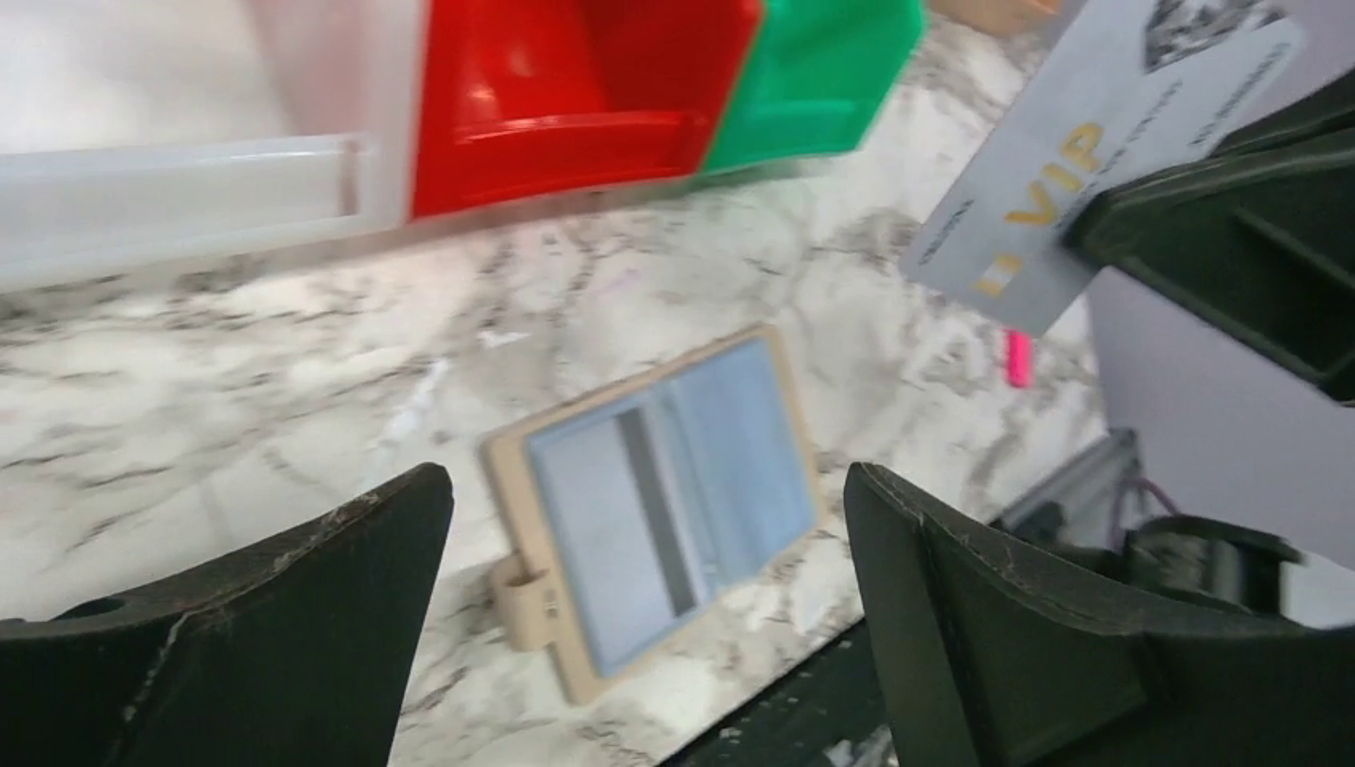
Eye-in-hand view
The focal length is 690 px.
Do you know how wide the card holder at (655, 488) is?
10.2 centimeters

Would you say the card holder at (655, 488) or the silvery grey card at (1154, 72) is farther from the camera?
The card holder

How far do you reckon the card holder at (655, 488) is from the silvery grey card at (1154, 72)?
20.1 centimeters

